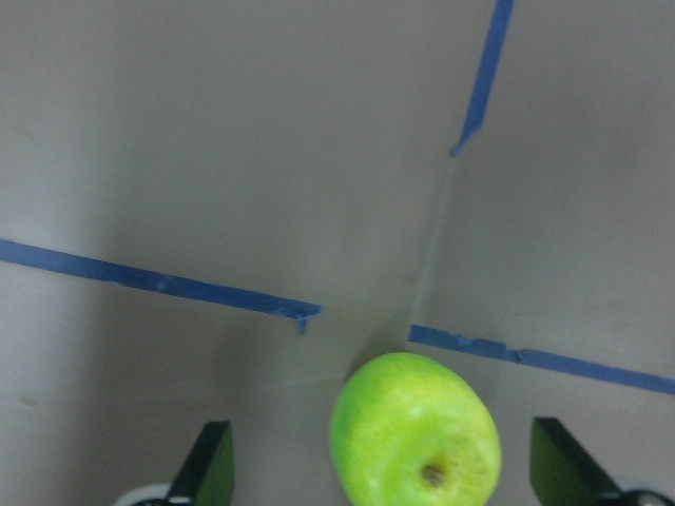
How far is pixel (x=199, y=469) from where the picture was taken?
Around 4.7 in
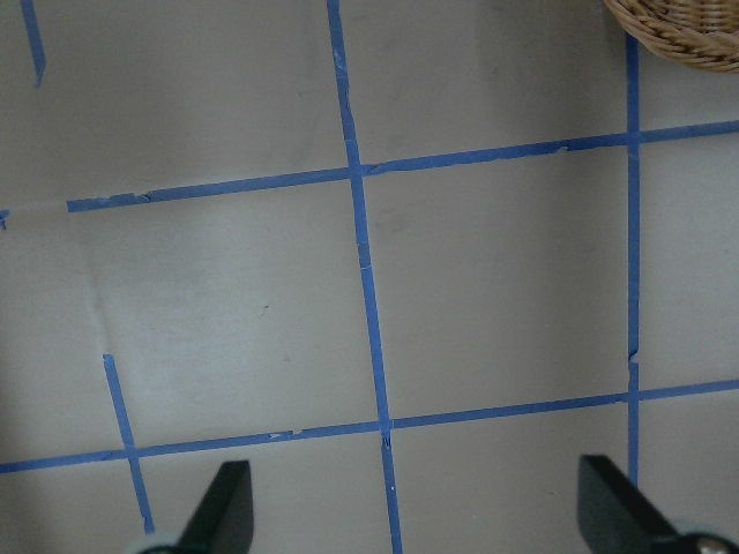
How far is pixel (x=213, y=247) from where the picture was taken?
Around 18.4 in
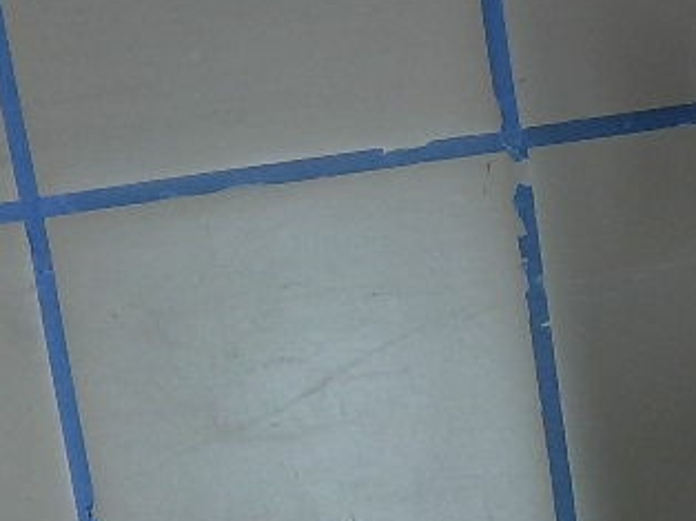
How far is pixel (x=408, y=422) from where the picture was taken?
Around 20.0 in
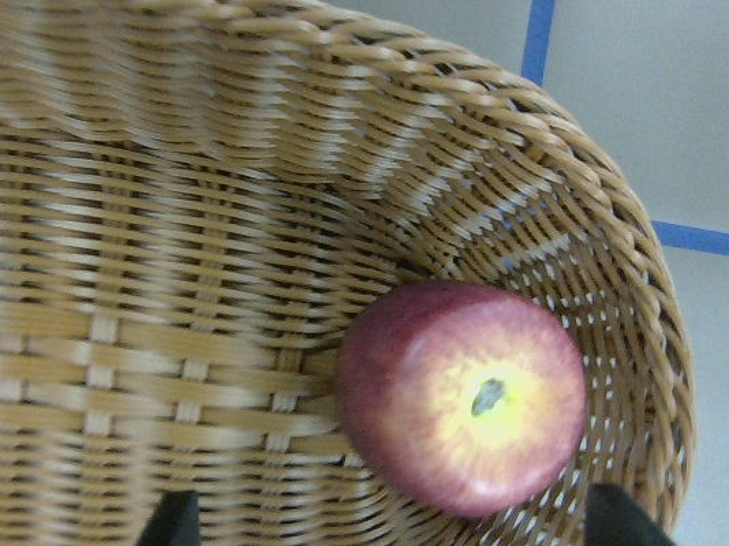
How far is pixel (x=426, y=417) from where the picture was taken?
Around 7.6 in
